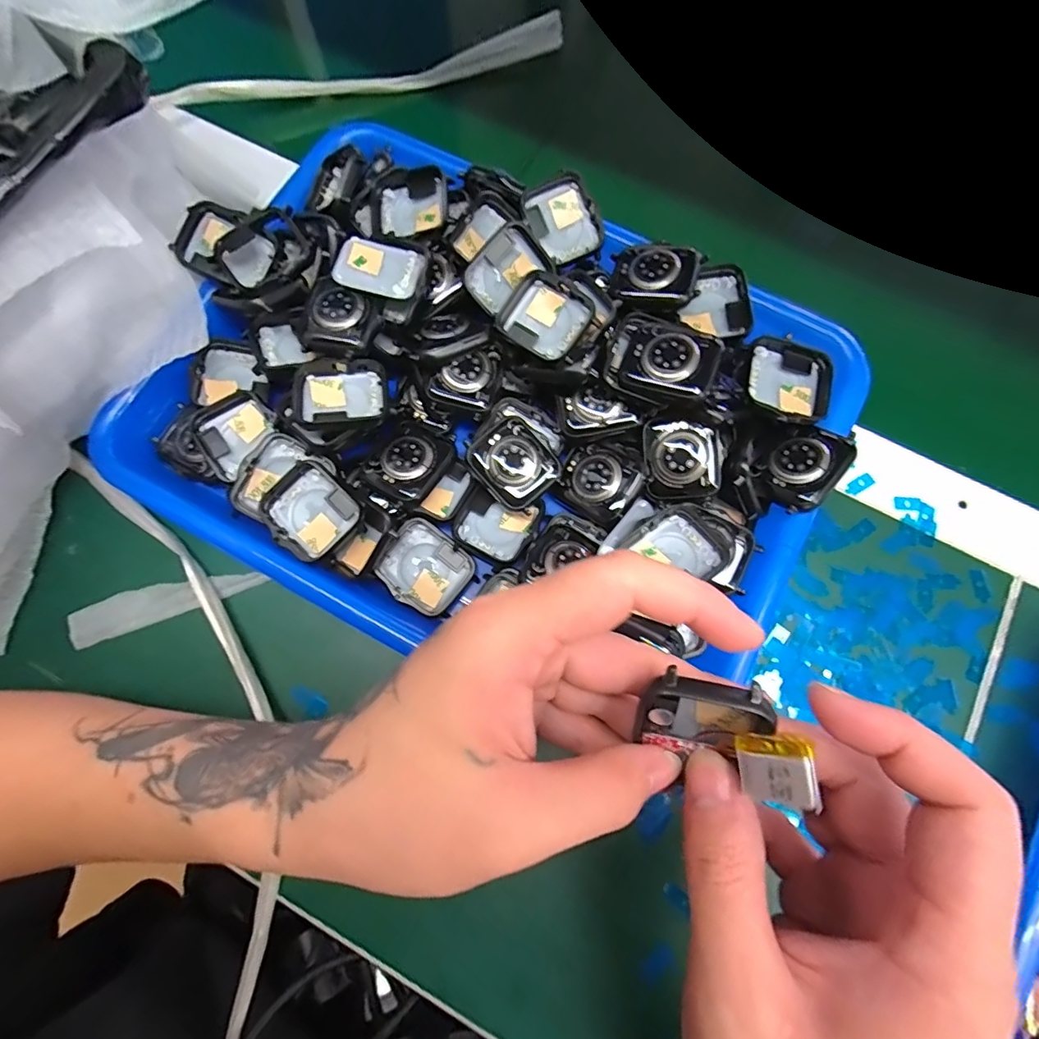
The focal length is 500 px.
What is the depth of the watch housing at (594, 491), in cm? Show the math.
Edges: (621, 444), (585, 518)
Real size ≈ 4.1 cm
Apparent size = √((621 - 585)² + (518 - 444)²) = 82 px
Depth = focal length · real size / apparent size = 500 · 4.1 / 82 = 25.0 cm
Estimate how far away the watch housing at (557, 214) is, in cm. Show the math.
Edges: (548, 182), (582, 259)
Real size ≈ 4.5 cm
Apparent size = √((582 - 548)² + (259 - 182)²) = 84 px
Depth = focal length · real size / apparent size = 500 · 4.5 / 84 = 26.8 cm
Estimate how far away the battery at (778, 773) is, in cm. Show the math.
Edges: (738, 773), (816, 773)
Real size ≈ 2.2 cm
Apparent size = 816 - 738 = 78 px
Depth = focal length · real size / apparent size = 500 · 2.2 / 78 = 14.1 cm
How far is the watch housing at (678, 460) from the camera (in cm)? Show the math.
Edges: (643, 459), (723, 459)
Real size ≈ 3.9 cm
Apparent size = 723 - 643 = 80 px
Depth = focal length · real size / apparent size = 500 · 3.9 / 80 = 24.4 cm
